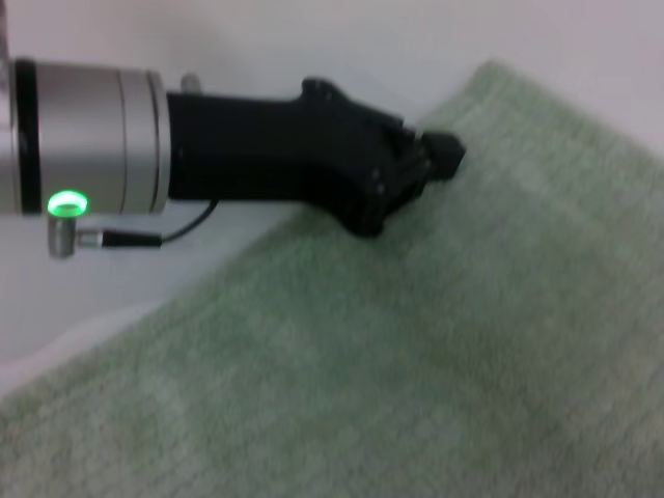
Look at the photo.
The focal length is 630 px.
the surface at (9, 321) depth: 30.5 centimetres.
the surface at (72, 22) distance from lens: 41.8 centimetres.
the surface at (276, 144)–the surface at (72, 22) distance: 24.7 centimetres.
